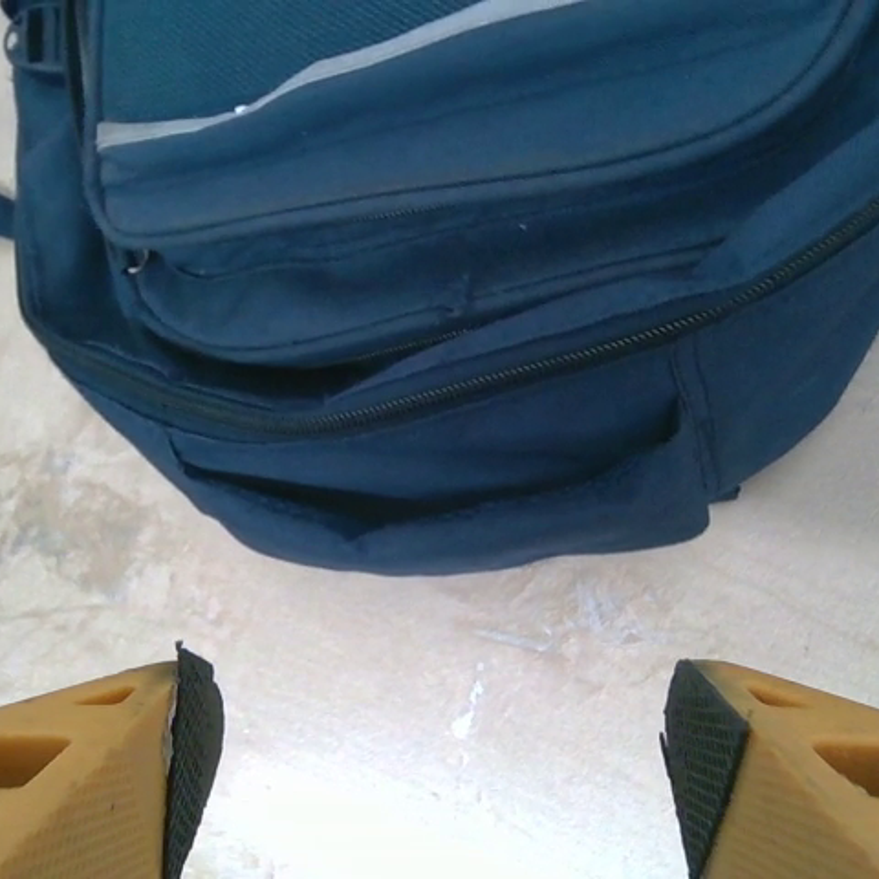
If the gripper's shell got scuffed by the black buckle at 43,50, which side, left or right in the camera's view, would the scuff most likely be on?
left
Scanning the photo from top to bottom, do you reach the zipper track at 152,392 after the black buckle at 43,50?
yes
